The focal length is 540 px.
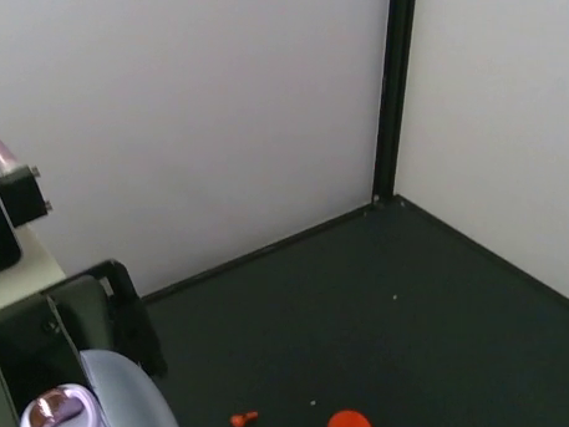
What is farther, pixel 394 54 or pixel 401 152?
pixel 401 152

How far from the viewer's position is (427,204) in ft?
3.368

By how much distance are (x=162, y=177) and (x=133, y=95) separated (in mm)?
141

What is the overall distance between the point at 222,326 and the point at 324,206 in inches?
14.63

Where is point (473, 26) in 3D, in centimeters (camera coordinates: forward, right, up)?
(82.1, 27.0, 27.0)

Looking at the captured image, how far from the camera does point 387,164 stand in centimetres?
106.4

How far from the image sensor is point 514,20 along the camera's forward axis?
76.8 cm

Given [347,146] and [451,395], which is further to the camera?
[347,146]

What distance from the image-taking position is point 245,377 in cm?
69.9

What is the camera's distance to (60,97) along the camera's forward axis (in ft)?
2.188

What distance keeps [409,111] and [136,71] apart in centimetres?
50.2

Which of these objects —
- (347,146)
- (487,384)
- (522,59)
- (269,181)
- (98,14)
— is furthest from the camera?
(347,146)

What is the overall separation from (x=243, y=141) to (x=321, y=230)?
0.219 metres

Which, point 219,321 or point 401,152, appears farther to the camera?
point 401,152

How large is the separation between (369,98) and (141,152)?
433 millimetres

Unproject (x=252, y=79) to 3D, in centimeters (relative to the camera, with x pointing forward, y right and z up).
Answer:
(82.4, -5.1, 20.5)

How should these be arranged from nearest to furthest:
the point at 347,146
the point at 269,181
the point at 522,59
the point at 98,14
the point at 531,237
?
the point at 98,14
the point at 522,59
the point at 531,237
the point at 269,181
the point at 347,146

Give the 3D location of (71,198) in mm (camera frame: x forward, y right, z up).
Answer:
(742, -306, 22)

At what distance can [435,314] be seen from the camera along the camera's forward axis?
797mm

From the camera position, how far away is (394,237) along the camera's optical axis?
953 mm

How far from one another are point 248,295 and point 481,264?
0.369 meters

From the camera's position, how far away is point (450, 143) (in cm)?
93.3

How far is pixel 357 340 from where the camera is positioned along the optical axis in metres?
0.756
